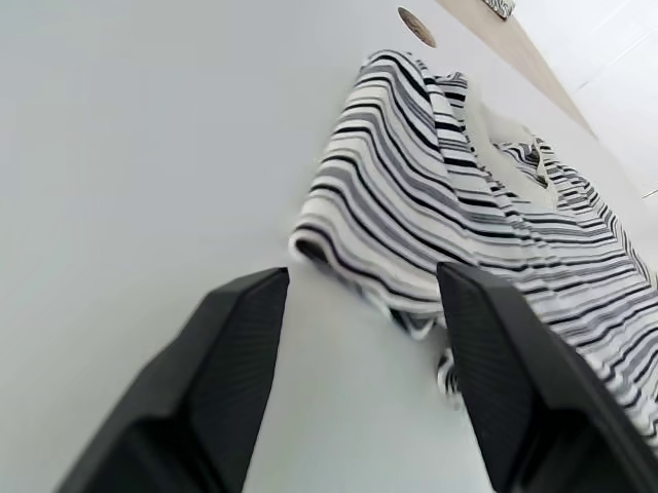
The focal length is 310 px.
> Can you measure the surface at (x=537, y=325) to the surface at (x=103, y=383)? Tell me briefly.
A string stretched from the surface at (x=537, y=325) to the surface at (x=103, y=383) would measure 105 mm.
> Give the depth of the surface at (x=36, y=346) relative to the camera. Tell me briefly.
The surface at (x=36, y=346) is at a depth of 77 mm.
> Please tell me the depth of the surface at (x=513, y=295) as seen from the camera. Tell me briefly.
Along the camera's viewing axis, the surface at (x=513, y=295) is 69 mm out.
